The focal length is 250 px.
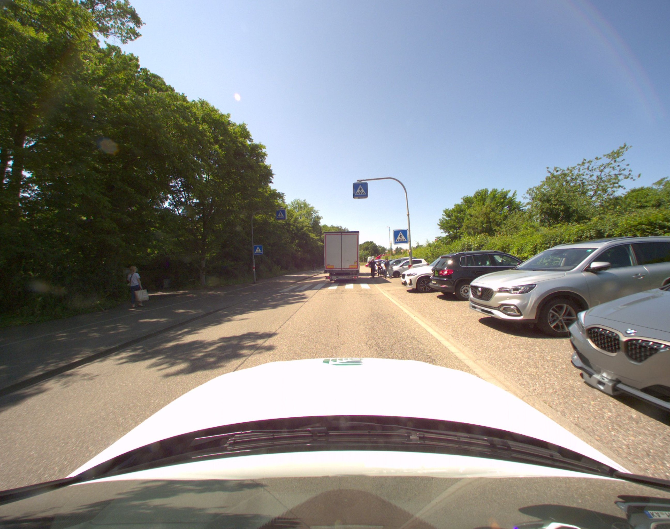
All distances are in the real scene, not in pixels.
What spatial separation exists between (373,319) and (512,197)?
3170 cm

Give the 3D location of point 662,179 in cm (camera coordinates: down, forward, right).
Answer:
(-914, 2772, 3567)

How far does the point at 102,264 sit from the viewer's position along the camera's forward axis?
35.7 ft

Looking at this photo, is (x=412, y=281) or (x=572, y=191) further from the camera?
(x=572, y=191)

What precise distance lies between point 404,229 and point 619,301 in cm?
1136

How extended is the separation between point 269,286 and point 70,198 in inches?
447

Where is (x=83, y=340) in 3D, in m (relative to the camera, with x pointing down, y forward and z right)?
(1.75, 5.78, -5.92)

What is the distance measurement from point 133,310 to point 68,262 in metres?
3.45

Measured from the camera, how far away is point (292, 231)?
52774mm

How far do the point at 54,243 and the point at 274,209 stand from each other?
11241 millimetres

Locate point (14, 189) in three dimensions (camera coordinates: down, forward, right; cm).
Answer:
(-260, 895, -1161)

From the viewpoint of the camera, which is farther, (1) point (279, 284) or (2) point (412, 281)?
(1) point (279, 284)

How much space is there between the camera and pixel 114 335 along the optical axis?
604 centimetres

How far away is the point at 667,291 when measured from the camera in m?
2.88

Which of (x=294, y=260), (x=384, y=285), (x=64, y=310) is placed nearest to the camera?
(x=64, y=310)

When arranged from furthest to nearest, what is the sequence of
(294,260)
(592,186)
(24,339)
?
(294,260), (592,186), (24,339)

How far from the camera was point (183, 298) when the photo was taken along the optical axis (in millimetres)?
12459

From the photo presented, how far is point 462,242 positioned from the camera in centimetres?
1859

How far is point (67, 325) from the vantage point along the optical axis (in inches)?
285

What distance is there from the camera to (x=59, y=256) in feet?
30.5

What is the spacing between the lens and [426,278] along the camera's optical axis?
11227 millimetres

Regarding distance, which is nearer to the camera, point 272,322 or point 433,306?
point 272,322

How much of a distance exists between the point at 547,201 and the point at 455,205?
19920mm
